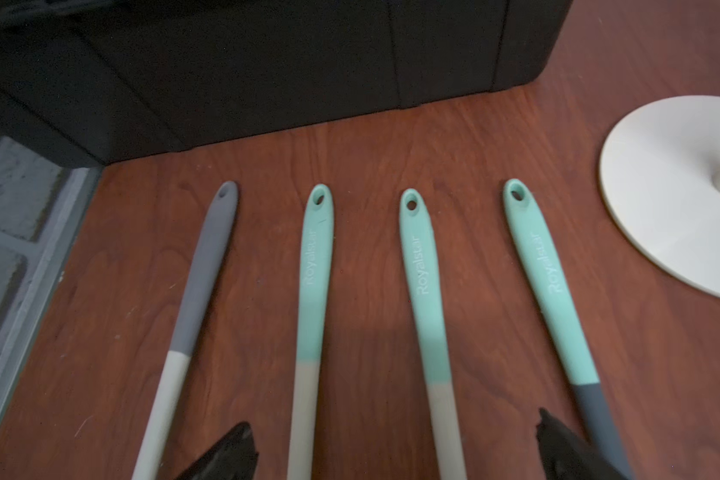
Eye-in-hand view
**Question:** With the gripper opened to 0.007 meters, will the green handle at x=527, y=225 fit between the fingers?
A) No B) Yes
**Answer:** A

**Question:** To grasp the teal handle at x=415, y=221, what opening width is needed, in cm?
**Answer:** 1.7 centimeters

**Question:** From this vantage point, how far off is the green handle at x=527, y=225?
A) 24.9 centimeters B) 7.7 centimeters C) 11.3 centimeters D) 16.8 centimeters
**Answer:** D

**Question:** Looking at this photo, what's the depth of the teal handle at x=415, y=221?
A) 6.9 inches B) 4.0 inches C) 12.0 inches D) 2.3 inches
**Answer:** A

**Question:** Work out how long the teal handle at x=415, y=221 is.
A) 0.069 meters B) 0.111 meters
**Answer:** B

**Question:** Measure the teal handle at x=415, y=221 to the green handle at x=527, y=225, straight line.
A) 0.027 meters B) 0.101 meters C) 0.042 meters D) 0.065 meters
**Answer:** D

